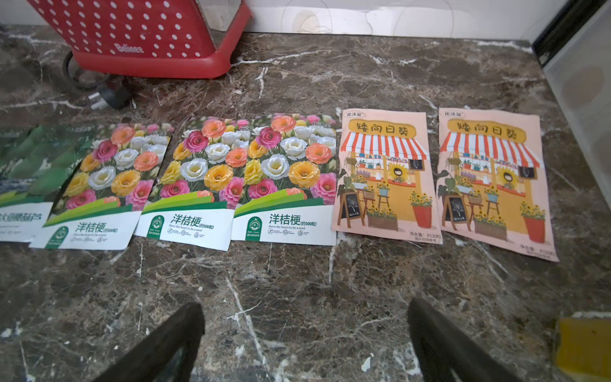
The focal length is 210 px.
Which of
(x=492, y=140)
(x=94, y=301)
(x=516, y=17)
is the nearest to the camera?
(x=94, y=301)

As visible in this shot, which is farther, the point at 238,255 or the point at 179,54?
the point at 179,54

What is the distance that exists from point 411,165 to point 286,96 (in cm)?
20.4

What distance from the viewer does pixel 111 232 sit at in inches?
9.74

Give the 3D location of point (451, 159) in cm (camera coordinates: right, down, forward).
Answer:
(18.2, -3.5, 26.3)

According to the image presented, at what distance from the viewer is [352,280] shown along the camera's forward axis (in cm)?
21.4

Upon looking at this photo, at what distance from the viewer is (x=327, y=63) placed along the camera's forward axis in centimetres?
36.0

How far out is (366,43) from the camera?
1.237 ft

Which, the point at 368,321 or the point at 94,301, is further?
the point at 94,301

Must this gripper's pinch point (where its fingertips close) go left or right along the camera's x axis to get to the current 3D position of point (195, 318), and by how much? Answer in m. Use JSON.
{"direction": "left", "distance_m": 0.047}

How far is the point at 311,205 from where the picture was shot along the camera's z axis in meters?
0.249

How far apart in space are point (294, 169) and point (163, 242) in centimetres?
17.0

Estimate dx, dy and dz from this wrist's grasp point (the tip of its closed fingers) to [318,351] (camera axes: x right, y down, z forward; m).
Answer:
(0.012, 0.084, 0.095)

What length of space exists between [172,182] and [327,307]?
23.0cm

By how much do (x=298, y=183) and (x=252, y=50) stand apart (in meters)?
0.273

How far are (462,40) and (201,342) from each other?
0.546m

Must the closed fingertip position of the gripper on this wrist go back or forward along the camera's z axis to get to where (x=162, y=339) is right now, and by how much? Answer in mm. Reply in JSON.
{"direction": "back", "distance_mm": 24}

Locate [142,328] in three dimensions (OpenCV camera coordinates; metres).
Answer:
(-0.157, 0.125, 0.207)

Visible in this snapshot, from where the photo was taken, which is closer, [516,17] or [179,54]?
[179,54]

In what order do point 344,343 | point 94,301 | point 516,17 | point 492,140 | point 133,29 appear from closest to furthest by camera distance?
point 344,343 < point 94,301 < point 492,140 < point 133,29 < point 516,17

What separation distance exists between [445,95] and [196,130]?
1.203 feet

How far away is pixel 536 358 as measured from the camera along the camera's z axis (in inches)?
7.06

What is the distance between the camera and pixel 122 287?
0.223m

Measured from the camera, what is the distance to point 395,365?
183mm

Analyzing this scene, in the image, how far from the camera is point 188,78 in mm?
343

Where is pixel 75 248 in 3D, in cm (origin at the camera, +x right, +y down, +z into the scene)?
(-26.0, 6.2, 24.2)

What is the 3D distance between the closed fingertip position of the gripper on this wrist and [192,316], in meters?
0.047
